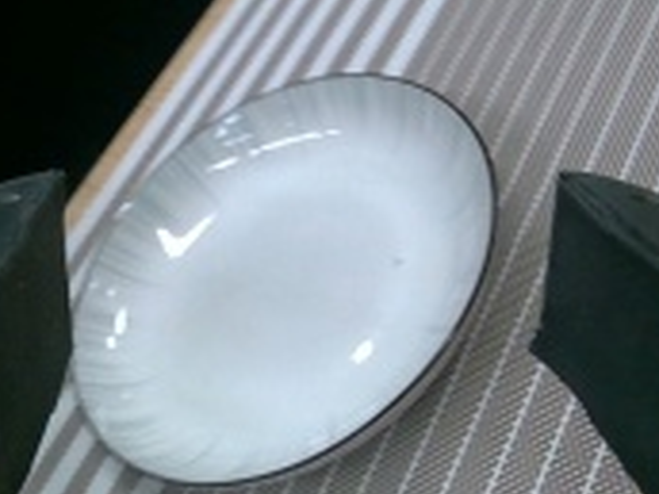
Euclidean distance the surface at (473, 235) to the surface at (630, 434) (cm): 20.3
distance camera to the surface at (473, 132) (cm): 30.3
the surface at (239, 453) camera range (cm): 29.5
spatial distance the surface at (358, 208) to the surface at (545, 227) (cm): 7.8
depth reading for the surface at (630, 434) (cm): 8.8
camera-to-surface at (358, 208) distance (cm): 34.4
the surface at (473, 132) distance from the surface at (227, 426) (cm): 13.9
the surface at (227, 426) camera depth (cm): 31.0
